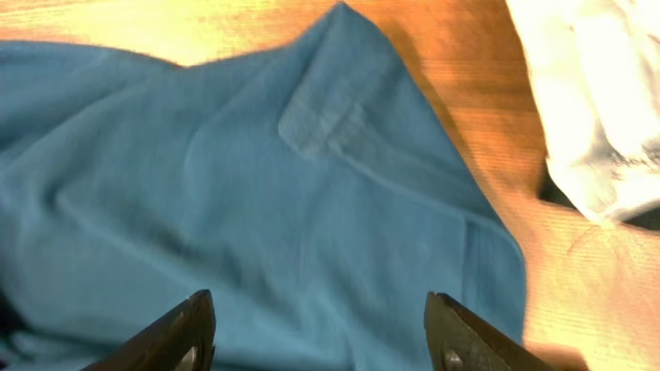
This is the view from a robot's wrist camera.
I need the approach-axis distance from the fingertips to the white garment @ (590, 39).
About 5 centimeters
The white garment @ (590, 39) is on the left or the right of the end effector?
Right
left or right of the gripper, the deep-blue garment @ (253, 176)?
Left
Determine the axial distance between the fingertips and the deep-blue garment @ (253, 176).
About 12 centimeters
